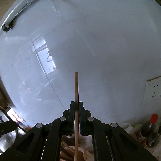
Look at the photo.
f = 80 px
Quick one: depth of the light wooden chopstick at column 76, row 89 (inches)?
Somewhere near 4.4 in.
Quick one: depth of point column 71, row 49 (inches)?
Somewhere near 6.6 in.
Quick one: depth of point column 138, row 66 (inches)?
Somewhere near 6.1 in.
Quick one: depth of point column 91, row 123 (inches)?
Somewhere near 2.7 in.
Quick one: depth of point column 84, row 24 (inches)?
Somewhere near 5.5 in.
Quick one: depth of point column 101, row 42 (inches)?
Somewhere near 5.9 in.
